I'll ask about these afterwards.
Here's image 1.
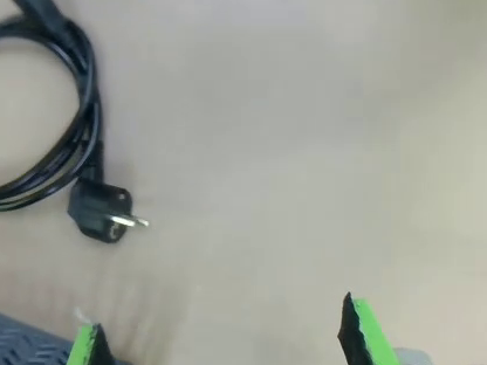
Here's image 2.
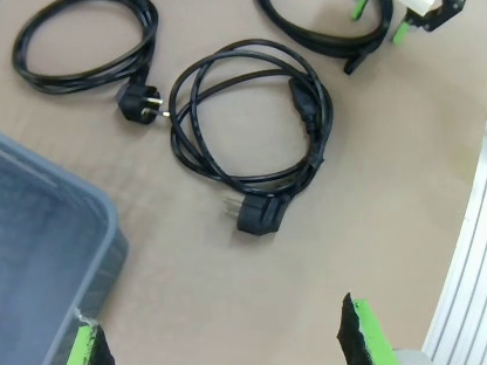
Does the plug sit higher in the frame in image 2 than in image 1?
yes
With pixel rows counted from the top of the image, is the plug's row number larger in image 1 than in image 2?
yes
